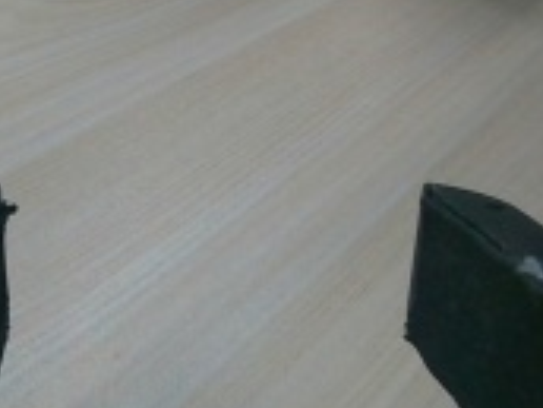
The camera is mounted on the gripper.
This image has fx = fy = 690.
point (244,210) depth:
21 cm
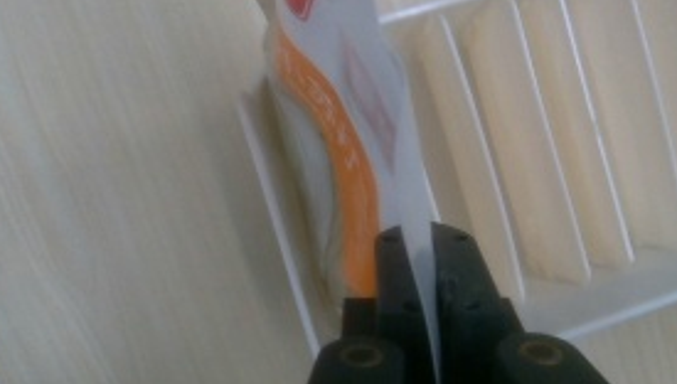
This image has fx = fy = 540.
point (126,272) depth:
28 cm
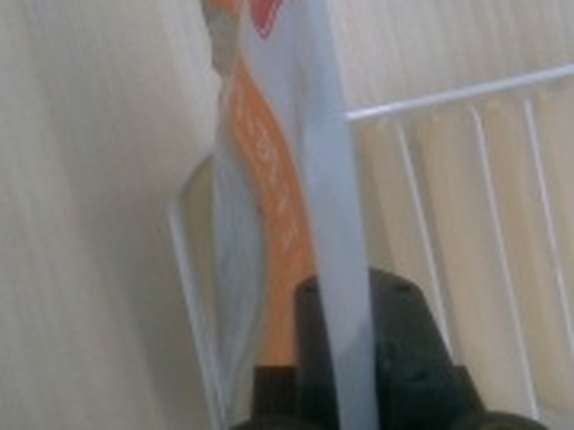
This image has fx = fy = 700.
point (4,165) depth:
30 cm
